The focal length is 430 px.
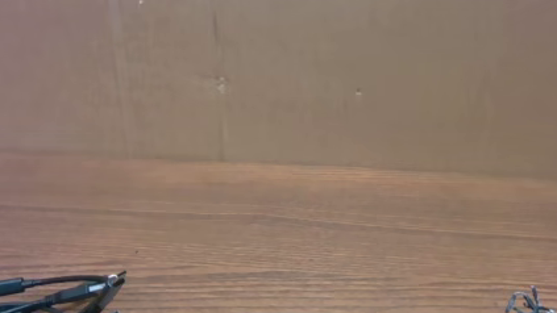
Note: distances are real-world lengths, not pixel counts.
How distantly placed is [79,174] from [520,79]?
0.612m

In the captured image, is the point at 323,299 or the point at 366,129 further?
the point at 366,129

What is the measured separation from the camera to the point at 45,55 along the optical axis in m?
0.641

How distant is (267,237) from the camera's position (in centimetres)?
45.6

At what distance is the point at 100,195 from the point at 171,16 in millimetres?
248

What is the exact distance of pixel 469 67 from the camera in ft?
1.807

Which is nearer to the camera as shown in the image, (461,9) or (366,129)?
(461,9)

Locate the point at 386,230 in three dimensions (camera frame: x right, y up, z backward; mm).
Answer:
(121, -83, -463)

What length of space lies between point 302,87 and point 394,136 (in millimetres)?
148

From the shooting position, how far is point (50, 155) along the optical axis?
0.679 metres

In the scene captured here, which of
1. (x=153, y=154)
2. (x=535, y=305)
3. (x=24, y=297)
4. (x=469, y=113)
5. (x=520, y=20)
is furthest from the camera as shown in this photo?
(x=153, y=154)

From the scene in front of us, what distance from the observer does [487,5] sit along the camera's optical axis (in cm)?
52.1

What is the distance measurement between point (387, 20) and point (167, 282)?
1.334 ft

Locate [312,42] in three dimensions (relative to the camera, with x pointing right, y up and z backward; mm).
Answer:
(47, 150, -574)

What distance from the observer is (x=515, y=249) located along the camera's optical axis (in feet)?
1.378

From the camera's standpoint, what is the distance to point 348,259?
41.5 centimetres

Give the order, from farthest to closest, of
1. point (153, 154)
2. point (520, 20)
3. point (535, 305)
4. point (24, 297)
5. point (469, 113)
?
point (153, 154), point (469, 113), point (520, 20), point (24, 297), point (535, 305)

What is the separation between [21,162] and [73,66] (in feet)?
0.521

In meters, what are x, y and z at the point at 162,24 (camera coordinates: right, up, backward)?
(-0.150, 0.174, -0.599)

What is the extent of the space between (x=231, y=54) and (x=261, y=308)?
0.362 m

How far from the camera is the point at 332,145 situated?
62.0cm

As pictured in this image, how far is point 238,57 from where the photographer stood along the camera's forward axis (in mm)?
598

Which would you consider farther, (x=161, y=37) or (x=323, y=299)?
(x=161, y=37)
